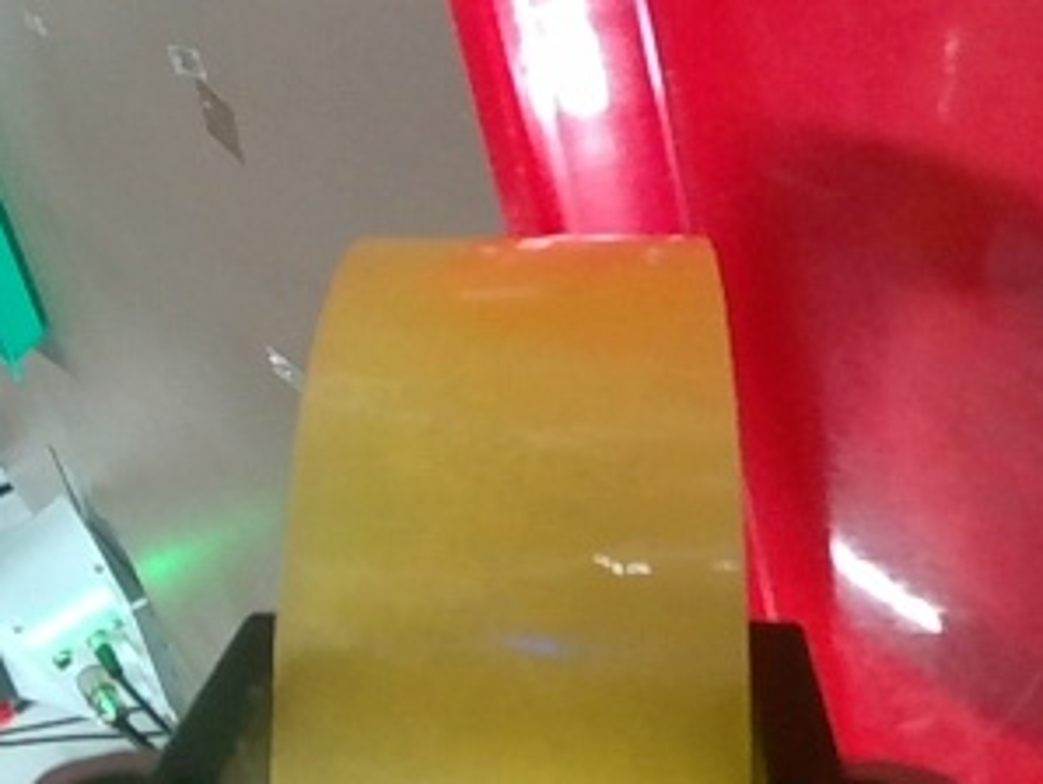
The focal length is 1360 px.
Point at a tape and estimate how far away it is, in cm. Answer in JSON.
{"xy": [509, 722], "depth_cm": 14.1}
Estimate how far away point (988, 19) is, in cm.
19.1
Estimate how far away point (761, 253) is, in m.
0.255
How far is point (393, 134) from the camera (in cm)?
36.9
